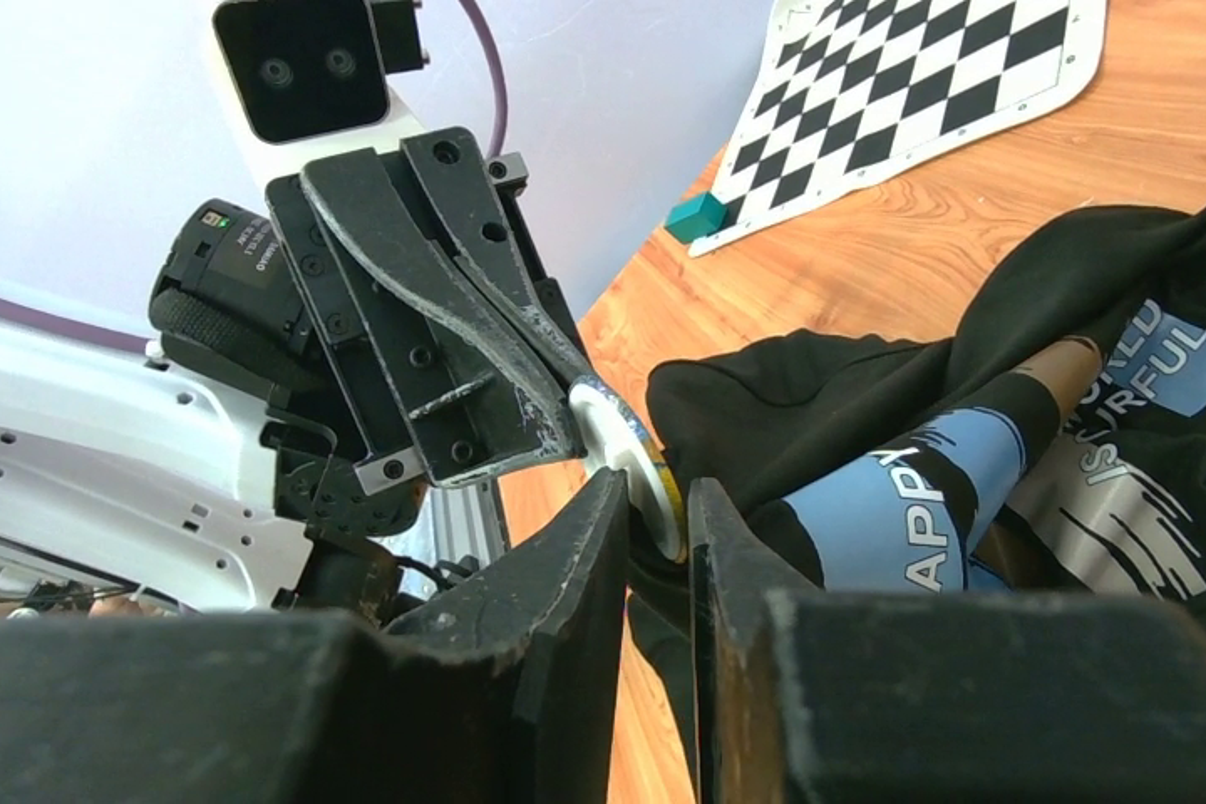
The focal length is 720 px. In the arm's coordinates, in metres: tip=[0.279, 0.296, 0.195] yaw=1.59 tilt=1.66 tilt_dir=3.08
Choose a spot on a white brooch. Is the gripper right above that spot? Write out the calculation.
White brooch: pixel (622, 439)
Going straight down, the gripper lands at: (1040, 740)
Offset right in the picture ~ 0.001 m
Offset up in the picture ~ 0.004 m
Picture right, in the arm's axes = (cos(yaw), sin(yaw)) = (cos(1.59), sin(1.59)) = (-0.019, 1.000)
Picture up, in the arm's axes = (-sin(yaw), cos(yaw)) = (-1.000, -0.019)
Move = offset right * picture right + offset up * picture up = 0.001 * (-0.019, 1.000) + 0.004 * (-1.000, -0.019) = (-0.004, 0.001) m
Goal = tip + move = (0.279, 0.296) + (-0.004, 0.001) = (0.275, 0.297) m
Distance to move = sqrt((-0.004)**2 + 0.001**2) = 0.004 m
Lined up (within 0.02 m)? 0.004 < 0.02, so yes
